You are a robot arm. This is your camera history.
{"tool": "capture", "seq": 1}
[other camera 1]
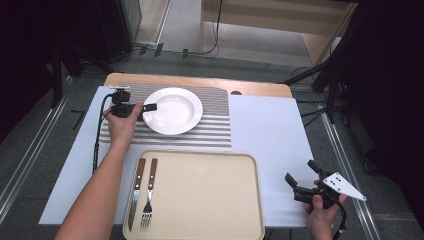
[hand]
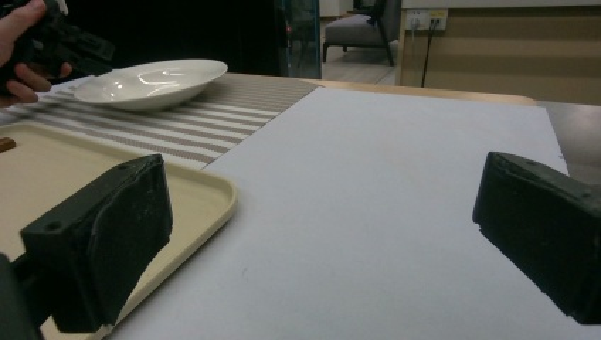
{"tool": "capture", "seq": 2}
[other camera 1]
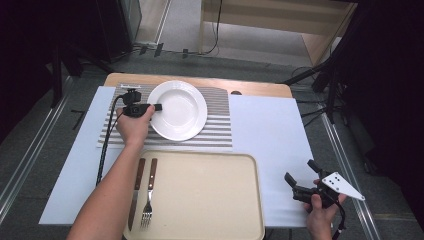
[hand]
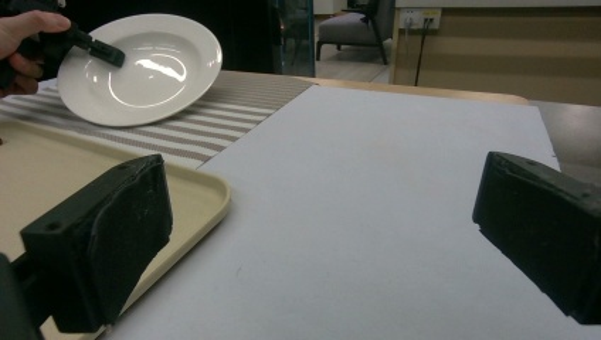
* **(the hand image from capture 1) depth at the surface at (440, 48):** 1378 mm
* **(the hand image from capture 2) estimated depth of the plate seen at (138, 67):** 435 mm
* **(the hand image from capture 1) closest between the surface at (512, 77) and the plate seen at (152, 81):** the plate seen at (152, 81)
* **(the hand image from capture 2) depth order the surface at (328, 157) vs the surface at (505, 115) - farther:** the surface at (505, 115)
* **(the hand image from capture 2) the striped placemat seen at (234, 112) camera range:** 397 mm
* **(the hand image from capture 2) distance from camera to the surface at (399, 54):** 1462 mm
